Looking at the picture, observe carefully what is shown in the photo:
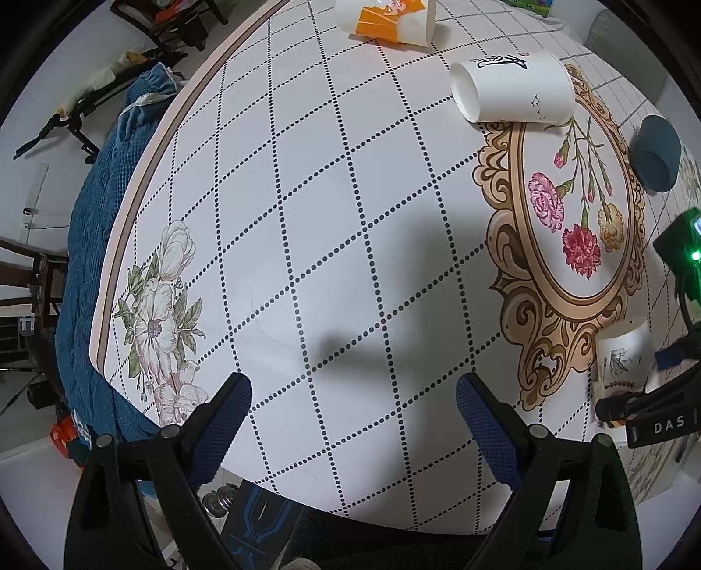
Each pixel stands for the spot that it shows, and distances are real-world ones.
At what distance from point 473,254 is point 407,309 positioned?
0.199 feet

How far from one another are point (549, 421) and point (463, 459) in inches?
3.20

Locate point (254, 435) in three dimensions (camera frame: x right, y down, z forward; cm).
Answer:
(-8.0, 11.1, 18.7)

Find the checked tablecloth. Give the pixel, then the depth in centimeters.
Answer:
(329, 241), 18.3 centimeters

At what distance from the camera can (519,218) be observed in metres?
0.167

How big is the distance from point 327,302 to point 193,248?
0.415 feet

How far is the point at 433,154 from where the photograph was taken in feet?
0.573

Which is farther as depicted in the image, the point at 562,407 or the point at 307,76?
the point at 307,76

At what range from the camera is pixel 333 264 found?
0.182 metres

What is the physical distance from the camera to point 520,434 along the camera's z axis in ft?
0.211

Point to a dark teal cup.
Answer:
[655, 153]

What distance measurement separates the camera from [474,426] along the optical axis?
0.088 m

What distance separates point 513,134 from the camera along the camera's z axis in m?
0.167

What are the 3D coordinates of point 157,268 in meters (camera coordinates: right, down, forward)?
(-0.182, -0.027, 0.201)

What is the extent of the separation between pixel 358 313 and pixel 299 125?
0.161 m

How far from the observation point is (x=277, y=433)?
0.185 metres

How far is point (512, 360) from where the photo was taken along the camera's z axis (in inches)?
6.58

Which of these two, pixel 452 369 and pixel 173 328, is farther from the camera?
pixel 173 328
